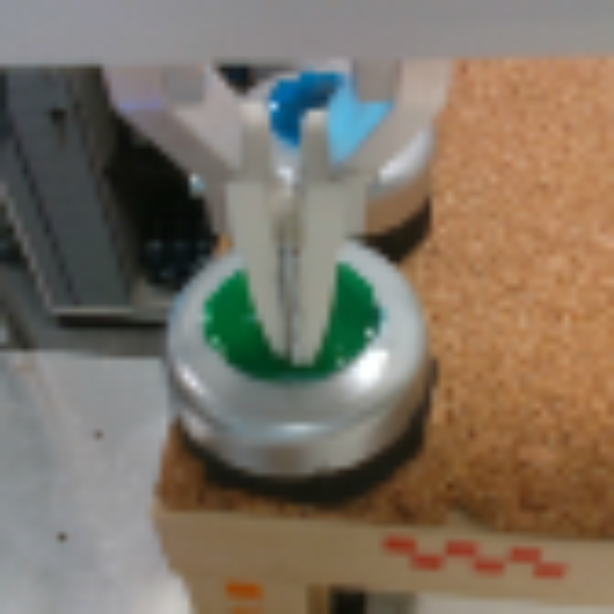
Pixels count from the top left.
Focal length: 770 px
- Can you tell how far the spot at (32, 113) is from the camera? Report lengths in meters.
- 1.521 m
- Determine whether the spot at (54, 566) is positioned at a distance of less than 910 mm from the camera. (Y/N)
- Y
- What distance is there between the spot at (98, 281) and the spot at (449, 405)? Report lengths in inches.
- 67.9 in
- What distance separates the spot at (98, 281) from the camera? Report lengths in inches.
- 72.7 in
